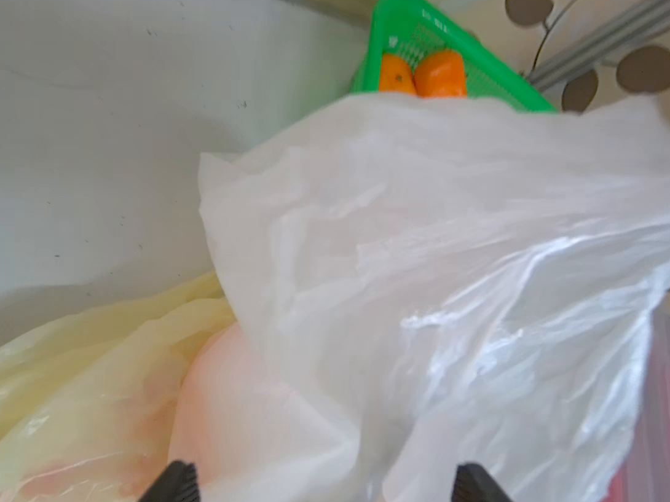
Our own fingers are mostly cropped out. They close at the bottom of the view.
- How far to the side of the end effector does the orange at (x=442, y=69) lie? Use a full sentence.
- The left/right gap between the gripper fingers and the orange at (x=442, y=69) measures 5.0 inches to the right.
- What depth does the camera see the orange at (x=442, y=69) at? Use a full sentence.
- In this image, the depth of the orange at (x=442, y=69) is roughly 17.8 inches.
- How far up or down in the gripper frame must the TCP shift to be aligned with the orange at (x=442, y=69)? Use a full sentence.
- In the eye-in-hand camera, the up/down gap between the gripper's aim and the orange at (x=442, y=69) is 2.0 inches up.
